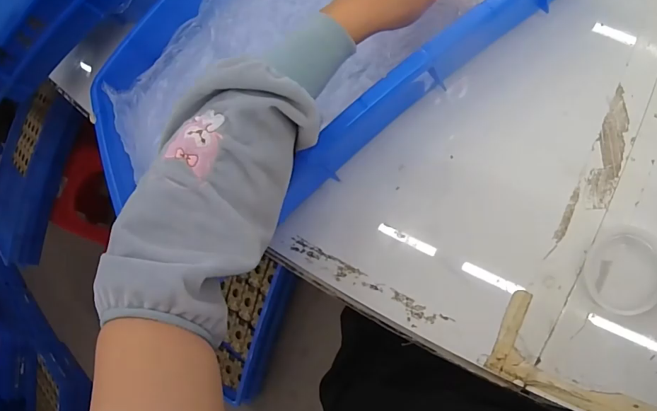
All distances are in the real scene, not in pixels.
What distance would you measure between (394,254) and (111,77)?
1.557 ft

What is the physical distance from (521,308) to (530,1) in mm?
264

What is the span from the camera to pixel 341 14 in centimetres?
29.8

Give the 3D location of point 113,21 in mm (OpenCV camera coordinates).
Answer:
(-405, -307, 651)

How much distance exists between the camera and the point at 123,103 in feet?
1.820

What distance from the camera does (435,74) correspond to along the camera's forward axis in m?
0.333

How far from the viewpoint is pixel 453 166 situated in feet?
1.179

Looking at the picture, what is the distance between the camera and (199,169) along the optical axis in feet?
0.919

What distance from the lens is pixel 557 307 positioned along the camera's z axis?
0.975 ft

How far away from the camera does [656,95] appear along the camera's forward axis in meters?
0.287

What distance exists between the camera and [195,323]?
0.243m

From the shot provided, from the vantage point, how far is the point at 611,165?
0.972 feet

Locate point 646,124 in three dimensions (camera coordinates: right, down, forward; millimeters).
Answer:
(258, -72, 286)

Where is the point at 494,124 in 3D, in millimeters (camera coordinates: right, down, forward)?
(140, -71, 351)
